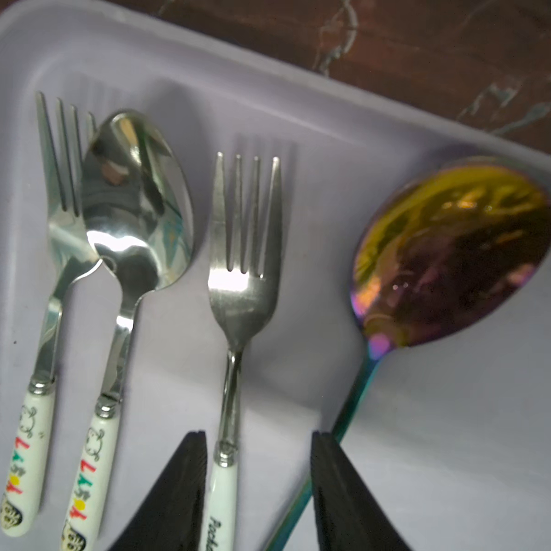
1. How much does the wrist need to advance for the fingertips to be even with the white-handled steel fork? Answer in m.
0.027
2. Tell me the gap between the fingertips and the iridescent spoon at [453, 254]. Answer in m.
0.074
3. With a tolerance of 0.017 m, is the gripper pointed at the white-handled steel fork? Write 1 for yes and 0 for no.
0
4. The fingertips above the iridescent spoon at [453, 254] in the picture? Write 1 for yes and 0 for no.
0
